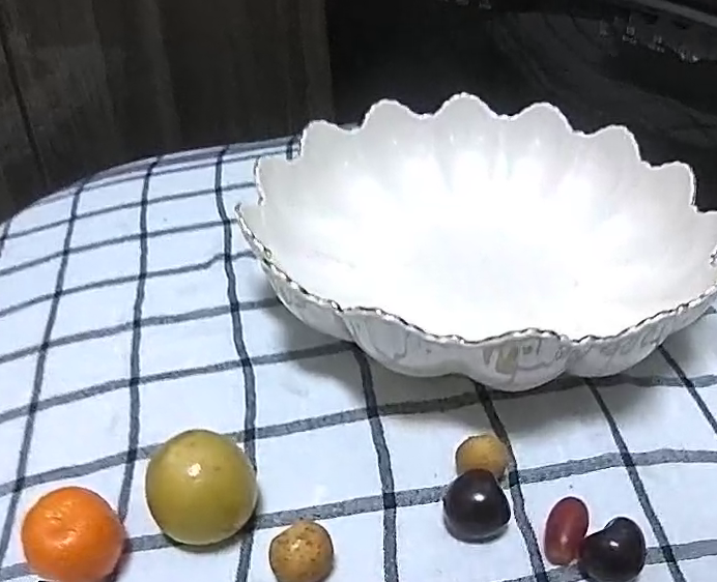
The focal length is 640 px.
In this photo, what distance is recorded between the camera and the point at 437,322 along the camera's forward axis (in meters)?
0.359

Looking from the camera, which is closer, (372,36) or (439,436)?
(439,436)

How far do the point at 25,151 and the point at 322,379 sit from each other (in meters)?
0.452

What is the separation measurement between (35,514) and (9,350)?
0.169 m

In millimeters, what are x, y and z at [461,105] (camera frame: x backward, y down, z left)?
(-476, -146, -80)

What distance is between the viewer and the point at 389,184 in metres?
0.465

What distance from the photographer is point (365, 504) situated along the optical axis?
0.269 metres

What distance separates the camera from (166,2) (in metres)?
0.644

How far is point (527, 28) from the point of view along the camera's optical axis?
2.037 feet

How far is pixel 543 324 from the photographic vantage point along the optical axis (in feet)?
1.166

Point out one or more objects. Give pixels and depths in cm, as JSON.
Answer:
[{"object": "green fruit", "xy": [200, 488], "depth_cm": 23.7}]

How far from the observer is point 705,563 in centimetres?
23.1

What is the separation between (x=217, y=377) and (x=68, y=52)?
443mm

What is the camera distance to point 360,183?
17.96 inches

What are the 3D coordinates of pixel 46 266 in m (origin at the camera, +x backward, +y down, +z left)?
(-0.433, -0.026, 0.230)

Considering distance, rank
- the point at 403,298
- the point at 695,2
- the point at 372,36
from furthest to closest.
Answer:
the point at 372,36, the point at 695,2, the point at 403,298

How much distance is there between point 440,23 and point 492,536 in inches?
23.83

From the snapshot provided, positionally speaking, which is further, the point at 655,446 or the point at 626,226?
the point at 626,226
